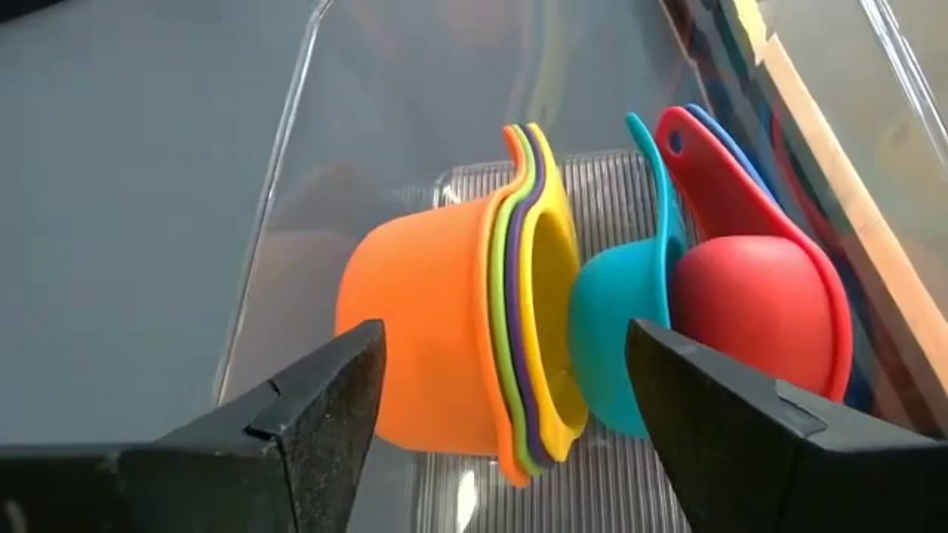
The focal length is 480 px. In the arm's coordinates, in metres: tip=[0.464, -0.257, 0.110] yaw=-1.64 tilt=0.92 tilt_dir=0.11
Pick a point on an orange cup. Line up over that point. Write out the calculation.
Orange cup: pixel (422, 341)
Where the gripper would land: (519, 345)
Offset right in the image ≈ -0.024 m
Offset up in the image ≈ 0.004 m
Image right, in the arm's axes = (cos(yaw), sin(yaw)) = (cos(-1.64), sin(-1.64)) = (-0.069, -0.998)
Image up, in the arm's axes = (-sin(yaw), cos(yaw)) = (0.998, -0.069)
Move = offset right * image right + offset up * image up = -0.024 * (-0.069, -0.998) + 0.004 * (0.998, -0.069) = (0.006, 0.024) m
Goal = tip + move = (0.464, -0.257) + (0.006, 0.024) = (0.470, -0.233) m
Length of the move = sqrt(0.006^2 + 0.024^2) = 0.025 m
Lined up before moving (within 0.02 m)? 0.025 >= 0.02, so no
